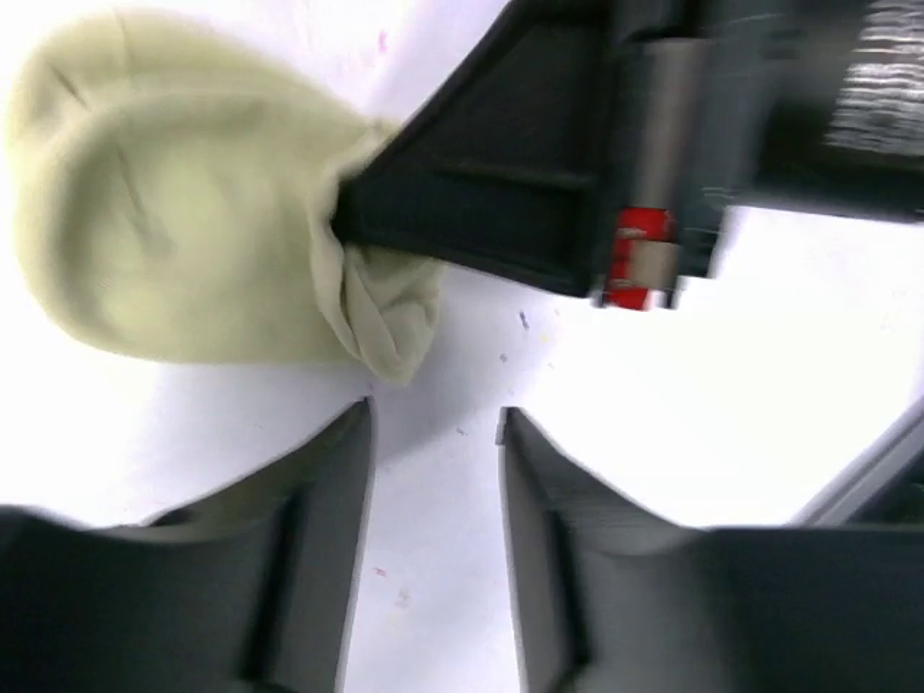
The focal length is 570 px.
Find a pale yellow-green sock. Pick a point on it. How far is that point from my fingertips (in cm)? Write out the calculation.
Where the fingertips would meet: at (437, 417), depth ≈ 14.9 cm
Pale yellow-green sock: at (181, 162), depth ≈ 15.4 cm
Forward = object depth - fingertip depth = 15.4 - 14.9 = 0.5 cm
Right of the fingertips ≈ -7.1 cm
Down from the fingertips ≈ -6.9 cm
Total distance = √(forward² + right² + down²) = √(0.5² + (-7.1)² + (-6.9)²) = 9.9 cm
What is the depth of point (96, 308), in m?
0.148
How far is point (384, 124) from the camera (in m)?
0.178
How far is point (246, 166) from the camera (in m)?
0.161
